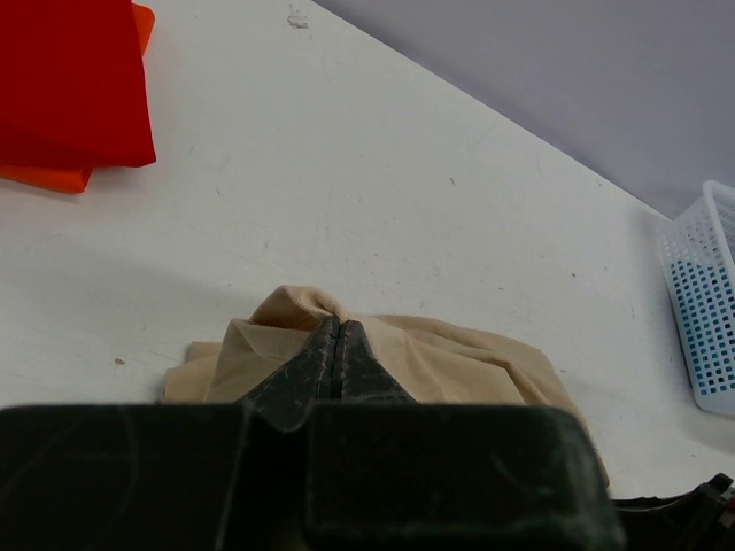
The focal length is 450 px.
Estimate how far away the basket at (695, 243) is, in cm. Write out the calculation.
Real span: about 27.8 cm
Edge pixels: (697, 202), (697, 402)
Span in pixels = 402 - 202 = 200 px
Depth = focal length * real span / span in pixels = 450 * 27.8 / 200 = 62.5 cm
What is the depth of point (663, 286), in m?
0.67
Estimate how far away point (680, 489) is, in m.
0.53
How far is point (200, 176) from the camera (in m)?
0.41
